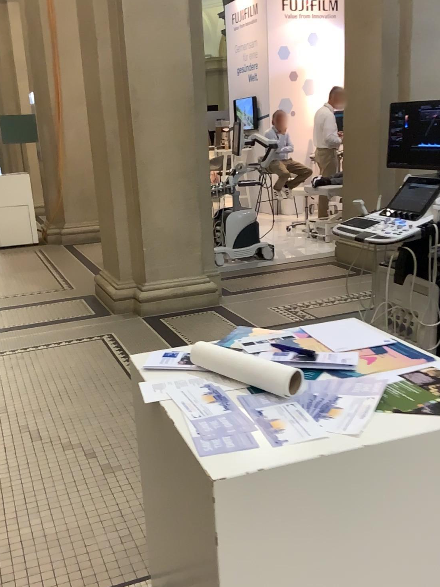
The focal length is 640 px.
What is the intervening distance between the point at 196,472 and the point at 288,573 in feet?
0.76

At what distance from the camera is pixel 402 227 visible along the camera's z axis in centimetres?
322

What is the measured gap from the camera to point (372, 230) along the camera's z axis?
3.28m

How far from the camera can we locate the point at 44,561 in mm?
2281

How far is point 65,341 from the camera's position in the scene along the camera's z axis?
15.5 ft

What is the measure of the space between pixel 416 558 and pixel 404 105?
111 inches

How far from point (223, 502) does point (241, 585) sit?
15 centimetres

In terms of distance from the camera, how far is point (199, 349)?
1.34 m

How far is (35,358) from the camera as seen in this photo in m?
4.40

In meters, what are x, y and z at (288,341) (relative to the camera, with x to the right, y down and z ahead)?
(0.16, 0.11, 1.45)

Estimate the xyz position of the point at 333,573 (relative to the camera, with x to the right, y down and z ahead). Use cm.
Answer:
(19, 46, 104)

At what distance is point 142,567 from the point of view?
2215mm

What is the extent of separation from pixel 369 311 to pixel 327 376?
2680mm

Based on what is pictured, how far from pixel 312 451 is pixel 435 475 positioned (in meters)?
0.24

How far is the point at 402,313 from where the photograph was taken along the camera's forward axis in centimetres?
349

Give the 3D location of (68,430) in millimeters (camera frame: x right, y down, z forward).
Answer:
(-800, 722, 3318)

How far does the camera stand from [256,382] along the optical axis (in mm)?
1218
